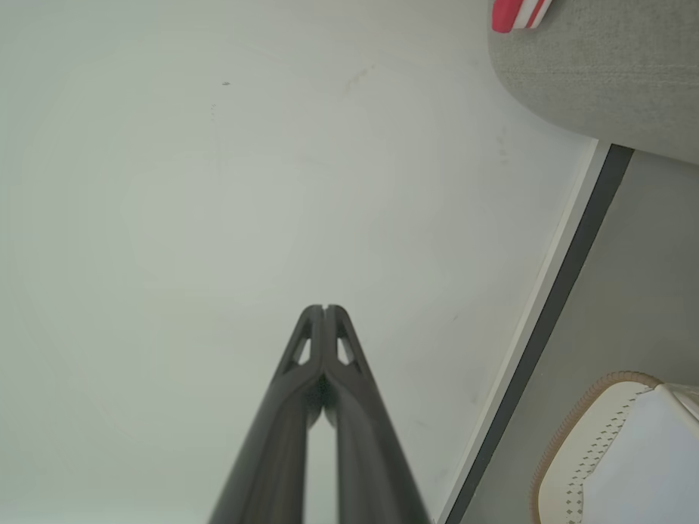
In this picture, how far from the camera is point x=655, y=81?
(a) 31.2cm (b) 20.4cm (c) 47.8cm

(b)

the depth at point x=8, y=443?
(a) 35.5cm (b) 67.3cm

(b)

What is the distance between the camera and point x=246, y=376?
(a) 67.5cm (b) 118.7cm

(a)

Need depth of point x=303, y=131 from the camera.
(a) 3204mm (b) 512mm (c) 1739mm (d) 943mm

(b)

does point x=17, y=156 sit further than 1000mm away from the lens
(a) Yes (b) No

(b)

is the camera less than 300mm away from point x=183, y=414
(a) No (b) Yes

(a)

